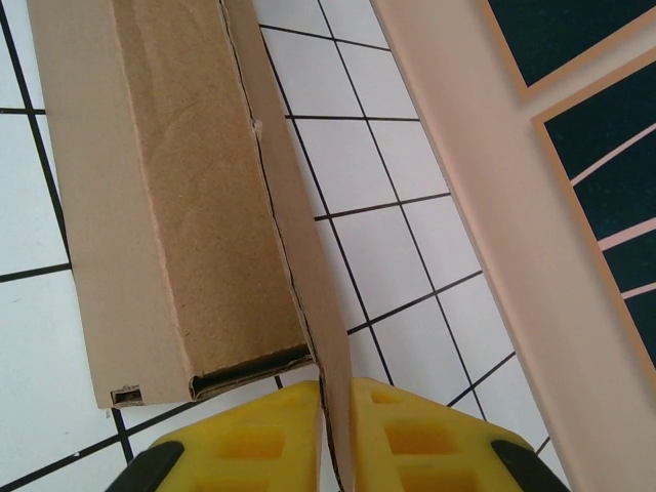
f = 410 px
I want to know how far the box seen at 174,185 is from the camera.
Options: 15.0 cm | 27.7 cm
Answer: 15.0 cm
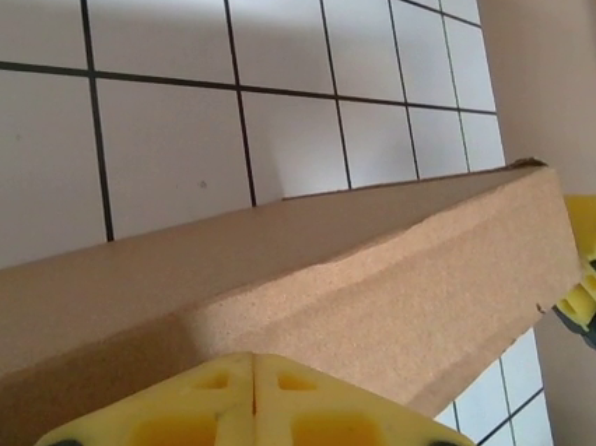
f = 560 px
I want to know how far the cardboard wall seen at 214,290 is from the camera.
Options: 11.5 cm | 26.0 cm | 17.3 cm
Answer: 11.5 cm
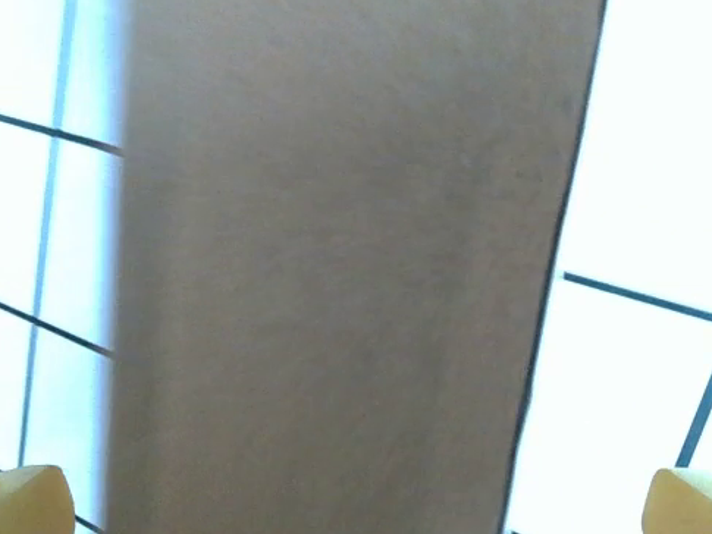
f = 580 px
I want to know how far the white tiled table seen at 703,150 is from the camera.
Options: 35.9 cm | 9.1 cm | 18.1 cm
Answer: 18.1 cm
